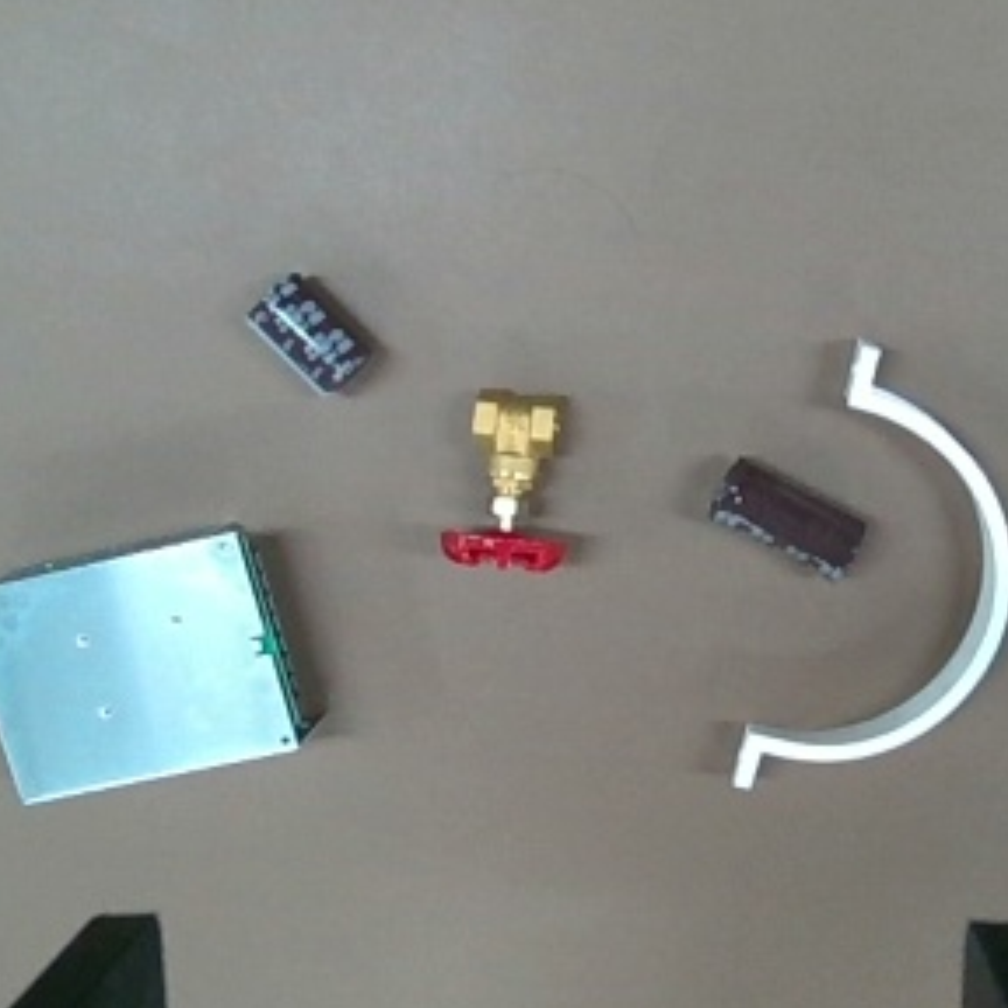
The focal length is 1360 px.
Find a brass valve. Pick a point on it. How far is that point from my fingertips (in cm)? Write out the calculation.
Where the fingertips would meet: pixel (563, 997), depth ~ 16.4 cm
Brass valve: pixel (516, 425), depth ~ 56.5 cm
Forward = object depth - fingertip depth = 56.5 - 16.4 = 40.1 cm
Right of the fingertips ~ -4.4 cm
Down from the fingertips ~ -8.7 cm
Total distance = sqrt(forward**2 + right**2 + down**2) = sqrt(40.1**2 + (-4.4)**2 + (-8.7)**2) = 41.3 cm
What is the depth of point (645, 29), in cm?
55.4
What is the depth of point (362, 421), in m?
0.590
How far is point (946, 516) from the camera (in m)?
0.586
